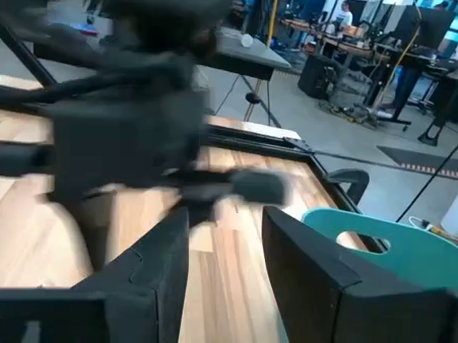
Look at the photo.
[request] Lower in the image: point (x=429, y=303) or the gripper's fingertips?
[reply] In the image, point (x=429, y=303) appears lower than the gripper's fingertips.
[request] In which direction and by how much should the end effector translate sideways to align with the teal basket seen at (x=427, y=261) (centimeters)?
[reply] Something like 23.2 cm to the right.
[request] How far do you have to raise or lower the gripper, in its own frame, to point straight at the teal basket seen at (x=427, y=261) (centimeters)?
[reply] It's 16.3 cm down.
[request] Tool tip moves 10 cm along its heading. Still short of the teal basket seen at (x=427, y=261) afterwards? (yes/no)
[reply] Yes
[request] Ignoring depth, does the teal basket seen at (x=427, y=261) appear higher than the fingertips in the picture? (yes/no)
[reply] No.
